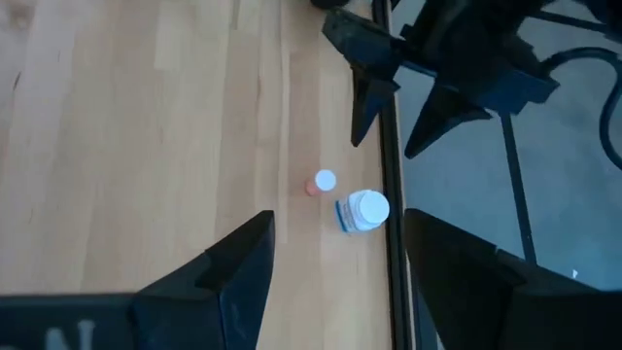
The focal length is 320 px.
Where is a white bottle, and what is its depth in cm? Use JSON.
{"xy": [363, 207], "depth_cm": 37.6}
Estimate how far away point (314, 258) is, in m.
0.429
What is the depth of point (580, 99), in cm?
192.4
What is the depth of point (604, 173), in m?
1.832
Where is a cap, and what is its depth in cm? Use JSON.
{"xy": [325, 176], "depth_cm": 39.4}
